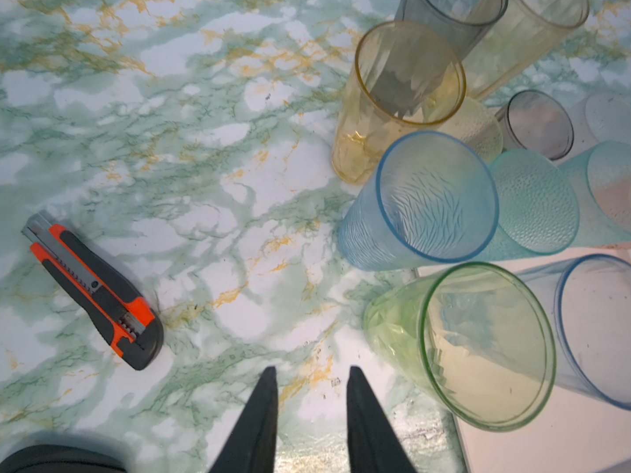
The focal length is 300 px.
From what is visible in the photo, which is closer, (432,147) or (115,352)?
(432,147)

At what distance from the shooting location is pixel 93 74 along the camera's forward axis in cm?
30.6

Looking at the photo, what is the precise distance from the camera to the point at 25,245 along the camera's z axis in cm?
26.7

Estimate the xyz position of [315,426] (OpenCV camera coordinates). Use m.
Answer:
(0.000, 0.158, 0.280)

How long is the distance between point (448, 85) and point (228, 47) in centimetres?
26.1

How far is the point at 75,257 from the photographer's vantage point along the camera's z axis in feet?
0.862

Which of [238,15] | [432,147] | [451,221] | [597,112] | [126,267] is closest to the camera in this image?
[432,147]

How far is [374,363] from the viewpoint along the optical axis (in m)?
0.299

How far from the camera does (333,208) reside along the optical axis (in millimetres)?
323

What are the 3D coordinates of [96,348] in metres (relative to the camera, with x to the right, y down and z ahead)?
(-0.191, 0.090, 0.262)

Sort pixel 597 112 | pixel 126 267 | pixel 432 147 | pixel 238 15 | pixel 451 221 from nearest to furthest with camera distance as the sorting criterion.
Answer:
pixel 432 147, pixel 451 221, pixel 126 267, pixel 597 112, pixel 238 15

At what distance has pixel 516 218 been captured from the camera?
219mm

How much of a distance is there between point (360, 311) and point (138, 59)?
1.173 ft

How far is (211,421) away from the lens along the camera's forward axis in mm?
267

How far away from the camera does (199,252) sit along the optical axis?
0.291 meters

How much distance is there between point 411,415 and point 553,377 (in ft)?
0.501

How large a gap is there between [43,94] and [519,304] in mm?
463

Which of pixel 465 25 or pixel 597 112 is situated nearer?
pixel 465 25

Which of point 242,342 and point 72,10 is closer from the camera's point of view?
point 242,342

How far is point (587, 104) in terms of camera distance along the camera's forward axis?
303 millimetres

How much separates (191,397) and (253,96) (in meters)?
0.293

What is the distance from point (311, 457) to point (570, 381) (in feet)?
0.672

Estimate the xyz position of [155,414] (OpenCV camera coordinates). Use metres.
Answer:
(-0.136, 0.140, 0.261)
